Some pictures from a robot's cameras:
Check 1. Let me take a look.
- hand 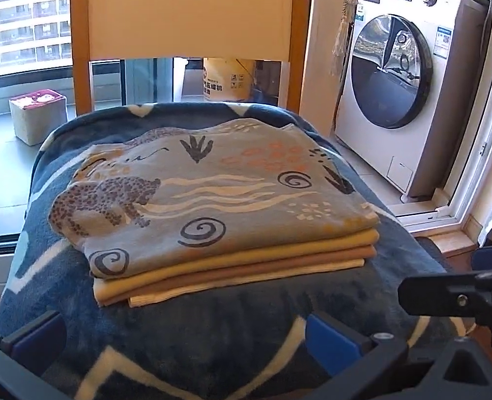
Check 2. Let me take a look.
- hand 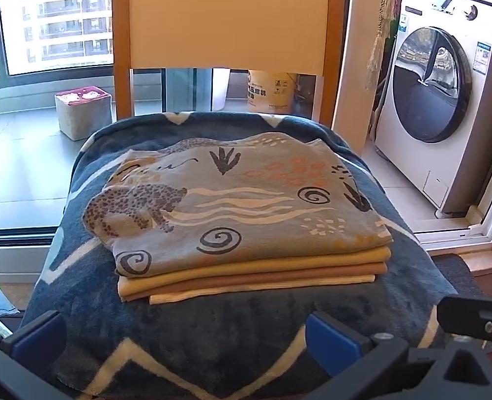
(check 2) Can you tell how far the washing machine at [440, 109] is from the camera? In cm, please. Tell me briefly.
Estimated at 128.3 cm.
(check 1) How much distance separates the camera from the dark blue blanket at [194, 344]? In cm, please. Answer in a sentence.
The camera is 25.3 cm from the dark blue blanket at [194, 344].
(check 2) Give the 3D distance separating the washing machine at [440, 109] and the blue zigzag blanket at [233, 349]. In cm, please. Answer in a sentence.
They're about 136.6 cm apart.
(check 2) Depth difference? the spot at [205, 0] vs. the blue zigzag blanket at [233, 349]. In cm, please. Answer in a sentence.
The gap is 23.6 cm.
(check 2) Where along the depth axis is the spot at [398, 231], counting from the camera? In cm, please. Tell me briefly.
About 44.4 cm from the camera.
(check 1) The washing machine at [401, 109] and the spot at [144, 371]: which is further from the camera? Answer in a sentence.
I'd go with the washing machine at [401, 109].
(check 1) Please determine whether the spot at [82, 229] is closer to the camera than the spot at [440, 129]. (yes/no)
yes
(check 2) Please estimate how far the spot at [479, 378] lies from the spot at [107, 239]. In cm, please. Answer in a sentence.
The distance is about 30.7 cm.
